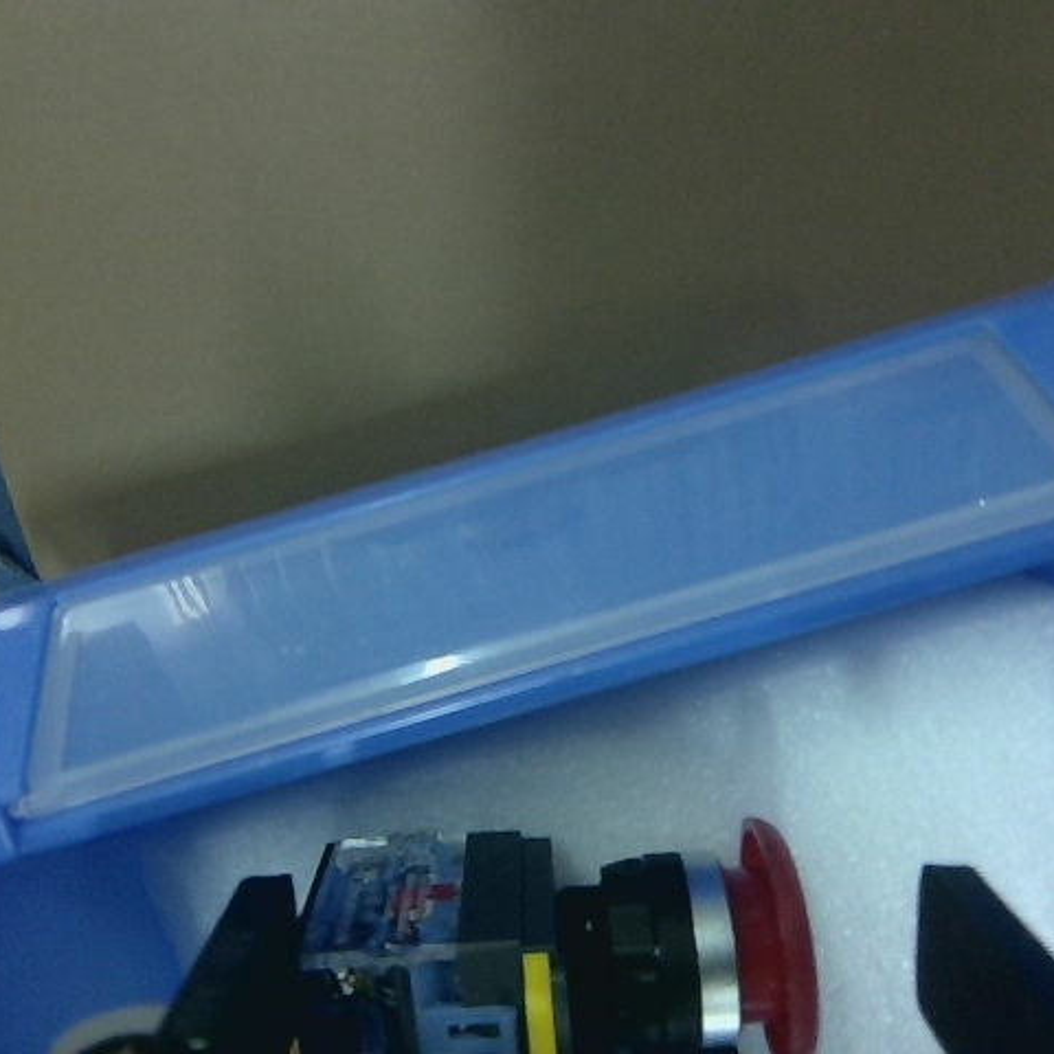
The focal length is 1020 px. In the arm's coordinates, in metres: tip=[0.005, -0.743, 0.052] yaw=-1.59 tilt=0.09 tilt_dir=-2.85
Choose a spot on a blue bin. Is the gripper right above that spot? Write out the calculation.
Blue bin: at (1028, 433)
Where the gripper would land: (598, 895)
Gap right in the image ≈ 0.058 m
Gap up in the image ≈ 0.073 m
Image right, in the arm's axes = (cos(yaw), sin(yaw)) = (cos(-1.59), sin(-1.59)) = (-0.019, -1.000)
Image up, in the arm's axes = (-sin(yaw), cos(yaw)) = (1.000, -0.019)
Move = gap right · image right + gap up · image up = 0.058 · (-0.019, -1.000) + 0.073 · (1.000, -0.019) = (0.072, -0.059) m
Goal = tip + move = (0.005, -0.743) + (0.072, -0.059) = (0.077, -0.802) m
Distance to move = √(0.072² + (-0.059)²) = 0.093 m
Lined up (within 0.02 m)? 0.093 ≥ 0.02, so no
